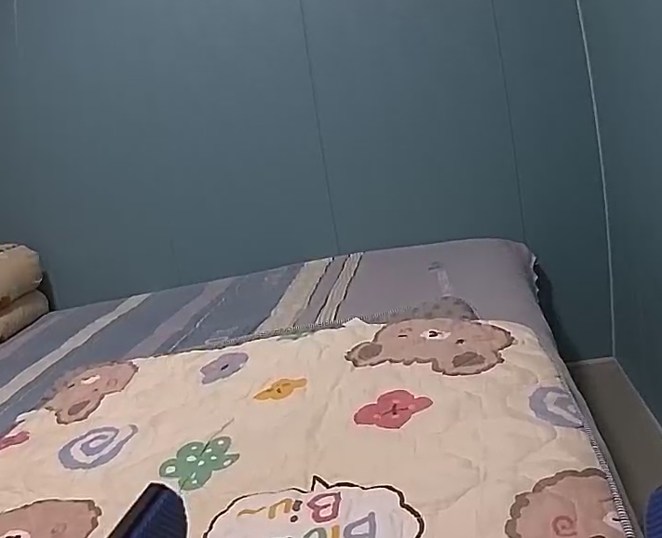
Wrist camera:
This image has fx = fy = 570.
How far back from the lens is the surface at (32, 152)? around 204.2 centimetres
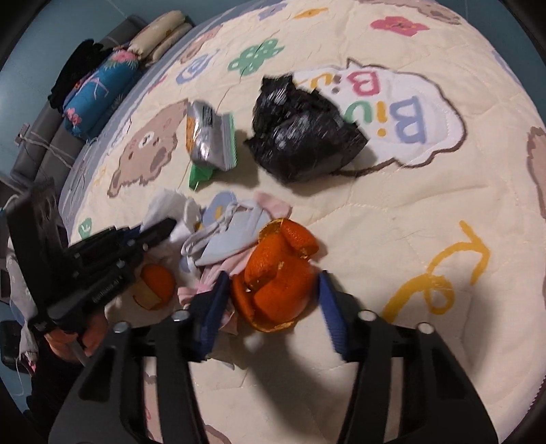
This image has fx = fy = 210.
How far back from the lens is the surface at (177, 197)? around 17.5 centimetres
